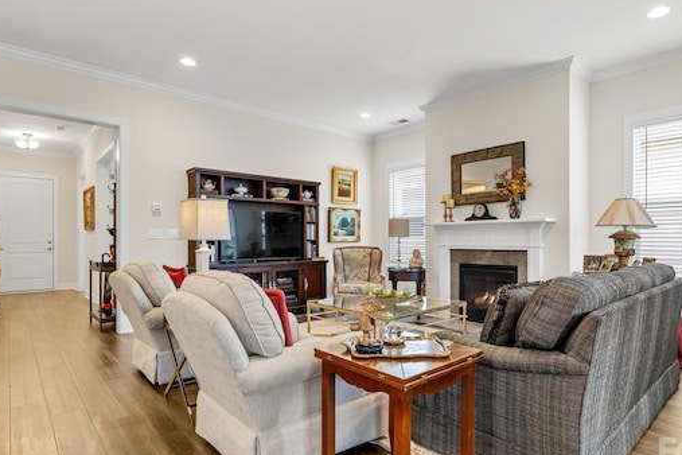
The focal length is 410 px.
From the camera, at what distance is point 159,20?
11.6ft

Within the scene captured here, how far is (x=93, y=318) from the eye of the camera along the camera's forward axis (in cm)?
543

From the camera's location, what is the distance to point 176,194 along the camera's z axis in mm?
5111

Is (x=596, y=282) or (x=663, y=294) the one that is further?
(x=663, y=294)

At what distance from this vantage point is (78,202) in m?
8.72

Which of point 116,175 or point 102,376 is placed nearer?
point 102,376

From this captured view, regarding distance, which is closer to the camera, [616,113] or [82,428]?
[82,428]

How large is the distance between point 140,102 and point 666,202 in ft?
18.7

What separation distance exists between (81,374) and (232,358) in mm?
2386

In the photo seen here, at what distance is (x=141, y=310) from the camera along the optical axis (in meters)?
3.11

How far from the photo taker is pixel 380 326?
73.8 inches

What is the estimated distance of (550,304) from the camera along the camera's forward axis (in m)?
1.66

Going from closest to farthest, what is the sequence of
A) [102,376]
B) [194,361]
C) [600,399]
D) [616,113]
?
[600,399] → [194,361] → [102,376] → [616,113]

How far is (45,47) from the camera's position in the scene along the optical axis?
4.08m

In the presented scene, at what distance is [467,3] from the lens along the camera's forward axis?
10.3 feet

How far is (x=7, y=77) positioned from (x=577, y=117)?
5630 mm

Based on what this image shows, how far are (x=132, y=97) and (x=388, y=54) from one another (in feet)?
9.54

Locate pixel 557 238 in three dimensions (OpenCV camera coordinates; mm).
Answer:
(2261, 119, 4156)

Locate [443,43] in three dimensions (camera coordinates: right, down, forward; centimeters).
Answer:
(96, -171, 380)

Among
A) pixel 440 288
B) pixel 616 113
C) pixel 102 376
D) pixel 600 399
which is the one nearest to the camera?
pixel 600 399

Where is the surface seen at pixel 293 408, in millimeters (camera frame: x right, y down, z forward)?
(-208, 818, 1879)

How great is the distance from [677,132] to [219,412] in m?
4.62

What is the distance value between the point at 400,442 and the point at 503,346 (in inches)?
28.9
